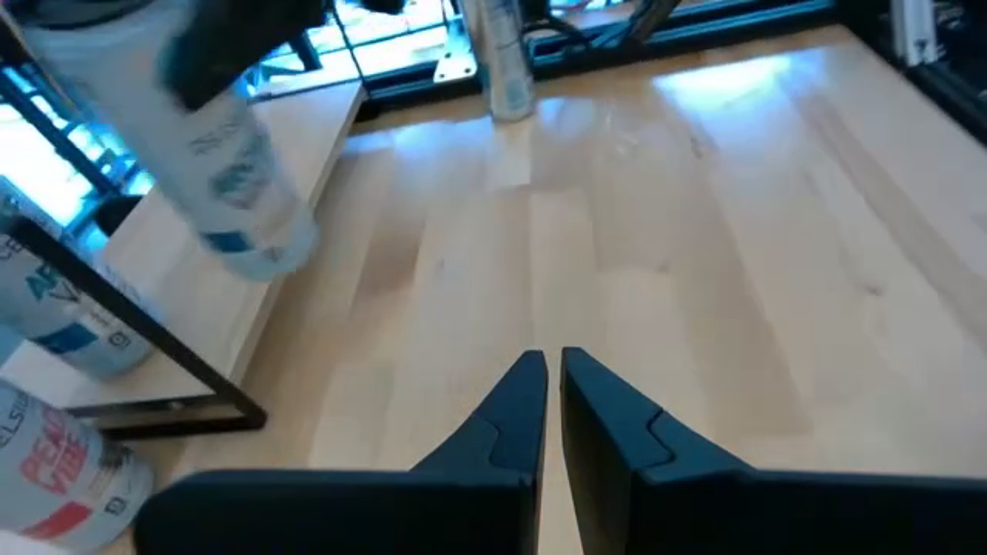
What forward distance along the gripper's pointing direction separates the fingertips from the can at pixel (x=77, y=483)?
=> 11.2 centimeters
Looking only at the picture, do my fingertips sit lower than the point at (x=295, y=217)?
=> yes
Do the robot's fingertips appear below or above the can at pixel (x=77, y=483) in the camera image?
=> above
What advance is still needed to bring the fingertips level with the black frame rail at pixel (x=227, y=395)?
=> 15.5 centimeters
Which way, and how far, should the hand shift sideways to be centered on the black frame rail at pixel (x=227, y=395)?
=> 17.0 centimeters left
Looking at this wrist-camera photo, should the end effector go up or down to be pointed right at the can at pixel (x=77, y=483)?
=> down
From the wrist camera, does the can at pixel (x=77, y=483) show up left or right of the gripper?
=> left
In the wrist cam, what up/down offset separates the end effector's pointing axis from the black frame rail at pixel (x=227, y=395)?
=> 10.7 centimeters down
